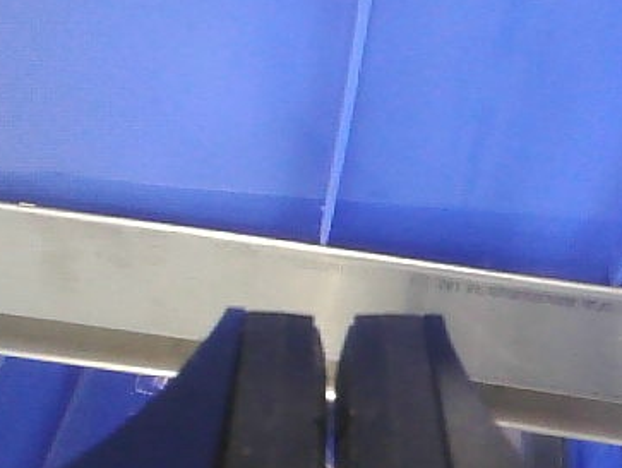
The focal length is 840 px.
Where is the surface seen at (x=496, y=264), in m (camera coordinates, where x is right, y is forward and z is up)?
(0.061, 0.279, -0.010)

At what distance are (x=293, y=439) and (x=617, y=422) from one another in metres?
0.273

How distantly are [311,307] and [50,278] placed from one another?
92 mm

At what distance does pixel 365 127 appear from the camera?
9.39 inches

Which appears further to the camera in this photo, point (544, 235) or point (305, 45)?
point (544, 235)

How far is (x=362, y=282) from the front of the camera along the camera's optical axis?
278mm

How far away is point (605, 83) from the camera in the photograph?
0.721 feet

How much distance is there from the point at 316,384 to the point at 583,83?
15.2 cm

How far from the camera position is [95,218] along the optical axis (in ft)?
0.895

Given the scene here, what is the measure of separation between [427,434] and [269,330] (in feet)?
0.095

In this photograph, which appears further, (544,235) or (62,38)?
(544,235)

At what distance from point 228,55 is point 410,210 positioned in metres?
0.077

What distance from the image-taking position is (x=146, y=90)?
9.31 inches

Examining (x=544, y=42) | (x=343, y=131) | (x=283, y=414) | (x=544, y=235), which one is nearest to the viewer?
(x=283, y=414)

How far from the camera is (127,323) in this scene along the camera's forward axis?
1.028 feet

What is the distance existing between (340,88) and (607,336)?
128 millimetres

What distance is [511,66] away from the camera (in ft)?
0.716

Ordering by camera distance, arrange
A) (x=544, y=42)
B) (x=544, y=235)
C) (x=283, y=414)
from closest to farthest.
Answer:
(x=283, y=414) → (x=544, y=42) → (x=544, y=235)

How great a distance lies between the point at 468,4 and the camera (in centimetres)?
20.3

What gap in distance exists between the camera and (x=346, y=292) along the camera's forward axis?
0.283 m

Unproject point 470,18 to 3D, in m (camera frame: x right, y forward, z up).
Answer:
(0.040, 0.207, 0.054)

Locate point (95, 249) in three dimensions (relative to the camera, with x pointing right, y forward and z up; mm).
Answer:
(-72, 283, -5)

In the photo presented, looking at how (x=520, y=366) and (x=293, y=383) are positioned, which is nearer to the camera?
(x=293, y=383)
